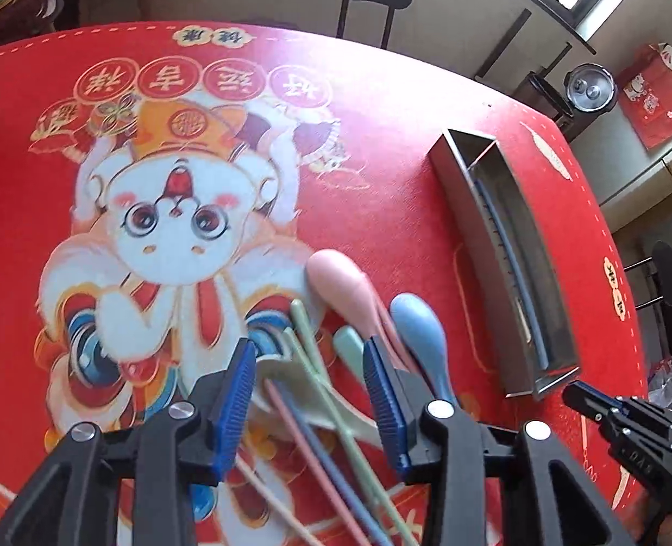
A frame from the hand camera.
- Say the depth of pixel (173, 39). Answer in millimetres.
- Approximately 302 mm.
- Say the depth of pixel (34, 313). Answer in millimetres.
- Approximately 162 mm.
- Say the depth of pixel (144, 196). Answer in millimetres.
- Approximately 224 mm.
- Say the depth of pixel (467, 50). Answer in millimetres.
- Approximately 1125 mm.
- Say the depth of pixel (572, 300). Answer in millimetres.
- Approximately 364 mm.
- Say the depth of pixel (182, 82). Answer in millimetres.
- Approximately 279 mm.
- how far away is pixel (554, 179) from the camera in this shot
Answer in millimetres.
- Somewhere near 471 mm.
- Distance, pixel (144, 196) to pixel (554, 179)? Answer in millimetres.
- Somewhere around 590 mm.
